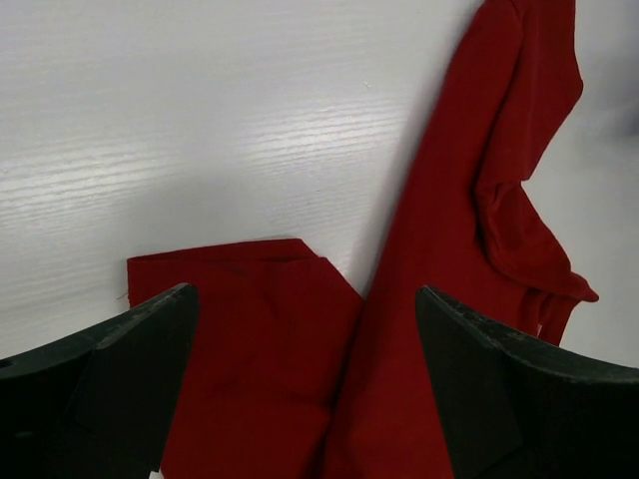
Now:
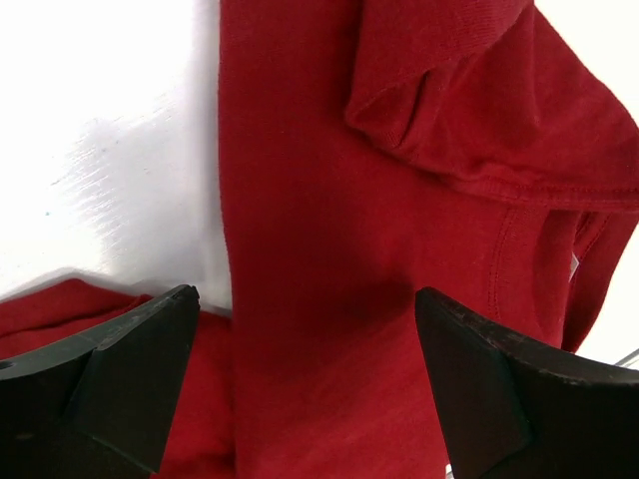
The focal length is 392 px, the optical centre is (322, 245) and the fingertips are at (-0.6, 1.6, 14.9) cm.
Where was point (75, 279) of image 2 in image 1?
[299, 239]
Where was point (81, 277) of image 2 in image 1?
[302, 239]
